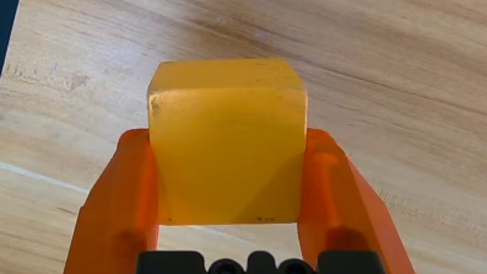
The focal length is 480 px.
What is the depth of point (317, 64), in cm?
21.8
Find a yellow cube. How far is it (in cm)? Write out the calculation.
Pixel: (226, 118)
Endpoints: (151, 143), (304, 140)
Apparent size = √((304 - 151)² + (143 - 140)²) = 153 px
Physical size ≈ 4.1 cm
Depth = focal length × physical size / apparent size = 480 × 4.1 / 153 = 12.9 cm
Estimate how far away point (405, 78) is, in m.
0.220
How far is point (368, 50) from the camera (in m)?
0.216
